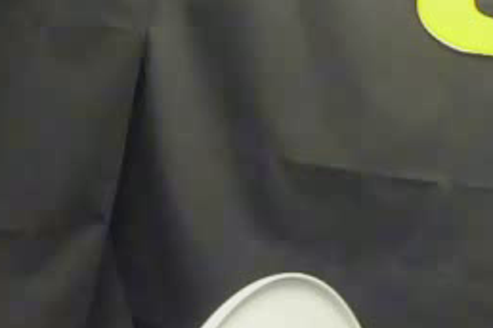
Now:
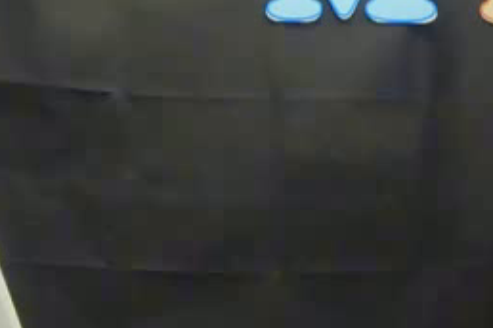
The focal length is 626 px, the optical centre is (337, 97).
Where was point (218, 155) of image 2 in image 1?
out of view
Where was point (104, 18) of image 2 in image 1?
[435, 100]
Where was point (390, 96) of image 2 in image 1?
out of view
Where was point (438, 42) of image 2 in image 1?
out of view
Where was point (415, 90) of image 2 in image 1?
out of view
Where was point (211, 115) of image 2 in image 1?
out of view
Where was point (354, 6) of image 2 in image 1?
out of view
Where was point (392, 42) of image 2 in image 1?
out of view
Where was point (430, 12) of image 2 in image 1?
out of view
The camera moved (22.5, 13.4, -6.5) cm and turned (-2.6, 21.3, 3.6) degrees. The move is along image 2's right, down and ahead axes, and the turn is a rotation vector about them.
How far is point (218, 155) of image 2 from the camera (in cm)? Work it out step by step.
In image 1: out of view, so can't triangulate
Estimated depth ≈ 119.9 cm
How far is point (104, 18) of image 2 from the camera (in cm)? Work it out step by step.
In image 1: (435, 100)
Lens distortion: too large to triangulate
Estimated depth ≈ 119.9 cm
